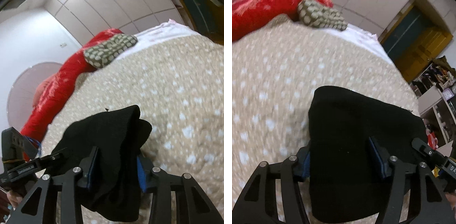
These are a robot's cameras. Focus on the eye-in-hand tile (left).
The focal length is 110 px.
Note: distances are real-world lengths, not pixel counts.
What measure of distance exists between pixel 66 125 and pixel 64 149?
0.23 m

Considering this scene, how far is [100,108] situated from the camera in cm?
30.4

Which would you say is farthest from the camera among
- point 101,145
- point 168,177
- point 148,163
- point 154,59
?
point 154,59

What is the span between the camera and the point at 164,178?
0.193 ft

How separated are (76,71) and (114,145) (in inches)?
26.63

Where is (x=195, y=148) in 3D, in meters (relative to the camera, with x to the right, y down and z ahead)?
(0.103, 0.041, 0.095)

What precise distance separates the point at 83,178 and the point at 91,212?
11.8 centimetres

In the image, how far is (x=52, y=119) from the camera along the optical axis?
56.5 cm

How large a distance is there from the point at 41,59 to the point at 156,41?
1.81 m

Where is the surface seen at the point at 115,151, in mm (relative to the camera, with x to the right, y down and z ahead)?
(4, 40, 104)

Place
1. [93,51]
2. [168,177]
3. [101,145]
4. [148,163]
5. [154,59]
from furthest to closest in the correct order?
[93,51], [154,59], [101,145], [148,163], [168,177]

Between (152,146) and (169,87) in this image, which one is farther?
(169,87)

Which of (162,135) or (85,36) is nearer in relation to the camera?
(162,135)

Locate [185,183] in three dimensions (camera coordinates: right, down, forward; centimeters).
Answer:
(5.4, 5.0, 5.0)

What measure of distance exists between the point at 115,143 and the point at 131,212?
0.263ft

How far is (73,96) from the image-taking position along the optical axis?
2.016 ft

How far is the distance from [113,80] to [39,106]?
0.70 m

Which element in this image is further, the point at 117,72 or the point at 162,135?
the point at 117,72

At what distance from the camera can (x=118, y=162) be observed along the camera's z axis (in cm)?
9.5

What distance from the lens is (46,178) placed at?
58mm

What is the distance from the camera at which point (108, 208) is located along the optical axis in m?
0.07

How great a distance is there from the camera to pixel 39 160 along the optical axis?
12.3cm

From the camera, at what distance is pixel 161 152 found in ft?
0.41
